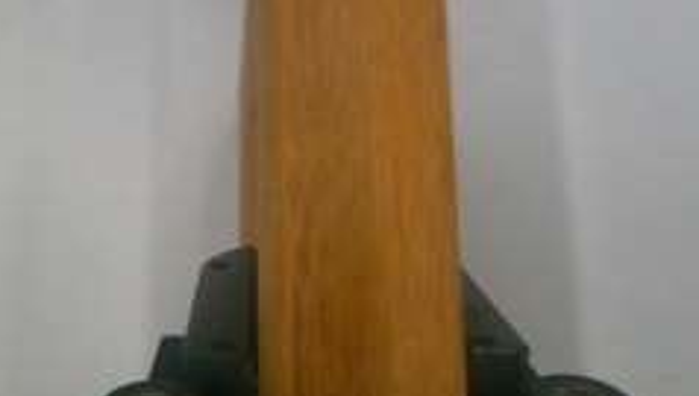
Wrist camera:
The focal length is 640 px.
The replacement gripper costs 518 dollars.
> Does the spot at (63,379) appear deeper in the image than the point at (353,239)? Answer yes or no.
yes
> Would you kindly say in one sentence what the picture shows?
The picture shows a close view of a wooden piece between two dark gripper jaws, against a pale grey background.
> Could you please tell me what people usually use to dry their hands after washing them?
A towel
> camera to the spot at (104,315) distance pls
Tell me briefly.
19 cm from the camera.
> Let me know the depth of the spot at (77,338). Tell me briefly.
About 19 cm.
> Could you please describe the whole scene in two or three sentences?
A smooth, orange-brown wooden piece stands upright in the middle of the view, running from the top edge to the bottom. Dark gripper parts sit on either side of it near the bottom. The background is a plain, pale grey surface with faint shading.
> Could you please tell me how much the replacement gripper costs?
518 dollars
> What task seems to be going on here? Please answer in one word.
Gripping
